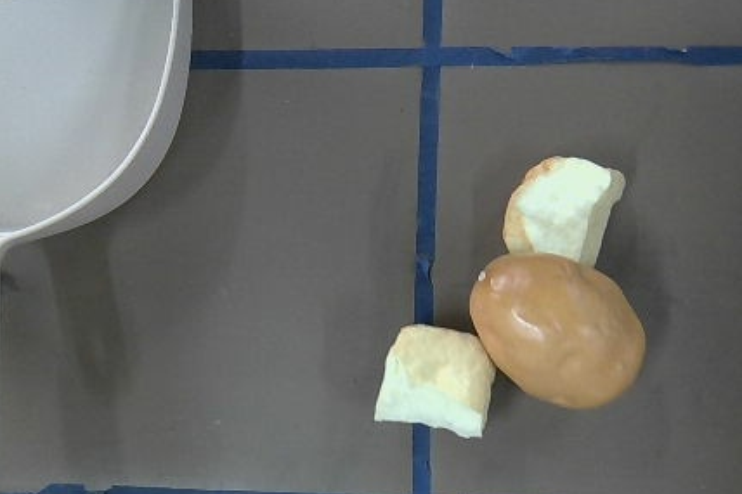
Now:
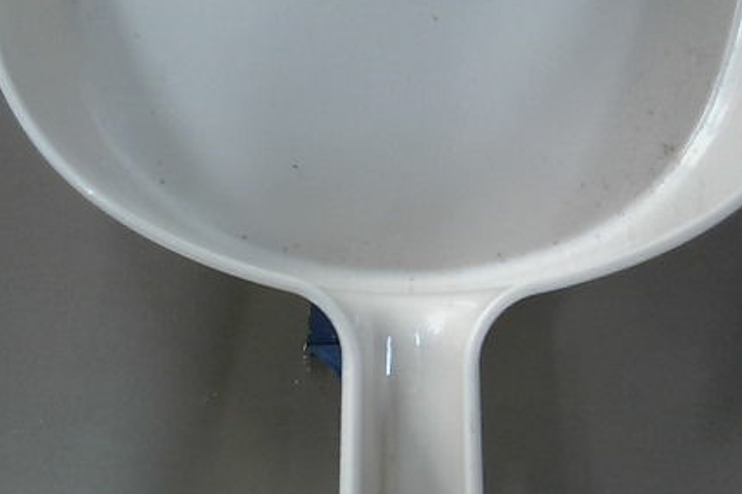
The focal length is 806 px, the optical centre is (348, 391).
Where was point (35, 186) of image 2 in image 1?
out of view
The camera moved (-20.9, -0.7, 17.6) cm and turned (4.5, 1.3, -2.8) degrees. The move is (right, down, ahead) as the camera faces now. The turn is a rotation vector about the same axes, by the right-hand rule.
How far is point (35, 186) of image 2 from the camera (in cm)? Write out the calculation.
Same point in image 1: out of view, so can't triangulate
Depth by eye ≈ 23.9 cm
